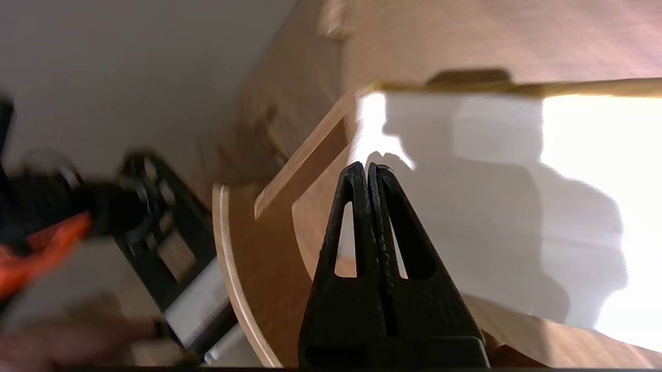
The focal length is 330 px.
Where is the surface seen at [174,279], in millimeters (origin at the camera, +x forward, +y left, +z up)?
(490, 232, -132)

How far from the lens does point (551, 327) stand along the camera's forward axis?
0.19 m

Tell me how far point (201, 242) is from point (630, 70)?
0.47 metres

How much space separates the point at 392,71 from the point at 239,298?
0.826 feet

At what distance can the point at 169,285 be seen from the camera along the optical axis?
0.49m

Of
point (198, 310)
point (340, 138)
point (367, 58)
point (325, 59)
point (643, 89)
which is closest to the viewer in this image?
point (643, 89)

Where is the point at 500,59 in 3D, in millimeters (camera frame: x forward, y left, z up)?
(189, -96, 74)

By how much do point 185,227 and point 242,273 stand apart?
0.635 feet

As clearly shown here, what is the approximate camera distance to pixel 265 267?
1.171 ft

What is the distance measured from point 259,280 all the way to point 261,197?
86 mm

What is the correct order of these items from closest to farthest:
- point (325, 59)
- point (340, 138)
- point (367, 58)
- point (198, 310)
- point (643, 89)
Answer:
point (643, 89) → point (367, 58) → point (340, 138) → point (198, 310) → point (325, 59)

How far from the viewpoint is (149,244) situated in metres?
0.51

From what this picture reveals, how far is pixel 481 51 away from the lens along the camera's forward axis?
19.3 cm

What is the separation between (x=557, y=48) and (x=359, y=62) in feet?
0.37

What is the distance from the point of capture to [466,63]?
0.647ft

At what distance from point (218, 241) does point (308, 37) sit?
74.8 centimetres

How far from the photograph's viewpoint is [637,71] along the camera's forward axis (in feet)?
0.53

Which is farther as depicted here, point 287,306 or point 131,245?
point 131,245

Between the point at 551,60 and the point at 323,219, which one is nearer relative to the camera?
the point at 551,60

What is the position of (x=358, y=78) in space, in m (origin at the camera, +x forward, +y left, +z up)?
(0.229, -0.018, 0.077)

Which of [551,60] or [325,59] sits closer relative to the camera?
[551,60]

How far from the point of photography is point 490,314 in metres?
0.20

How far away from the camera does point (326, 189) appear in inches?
14.98
